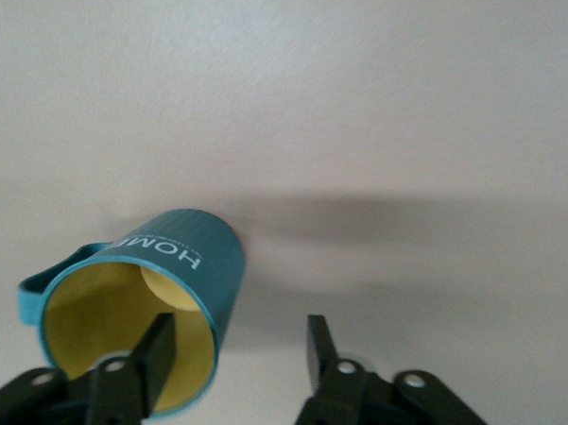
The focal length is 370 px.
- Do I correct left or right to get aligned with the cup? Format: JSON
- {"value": "left"}
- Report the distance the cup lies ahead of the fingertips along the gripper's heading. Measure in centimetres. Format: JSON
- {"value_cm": 3.1}
